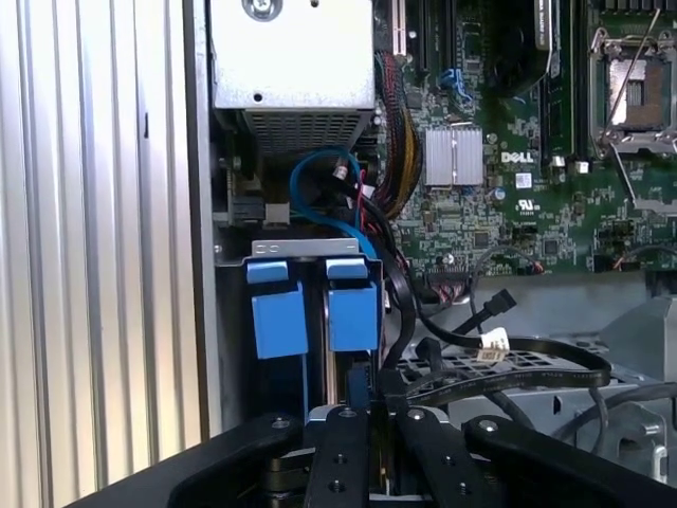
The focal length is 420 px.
How far would I have to move to get from the point at x=446, y=113 to the point at x=245, y=193 in a straight line in centimeters? Answer in JSON. Answer: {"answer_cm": 19.1}
How far would I have to move to get from the point at x=180, y=275 to the point at x=587, y=181 in a straight line in centimeters? Answer in JSON. Answer: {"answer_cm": 32.8}
How far would I have to move to get from the point at x=35, y=102 to the point at x=454, y=158 in a straight line in centimeters? Answer in JSON. Answer: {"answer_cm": 30.9}
Can you tell if the point at x=35, y=102 is closer to the camera than the point at x=245, y=193? Answer in JSON. Answer: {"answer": false}
the depth at the point at x=587, y=181 in centimeters? Answer in JSON. Answer: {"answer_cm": 32.9}
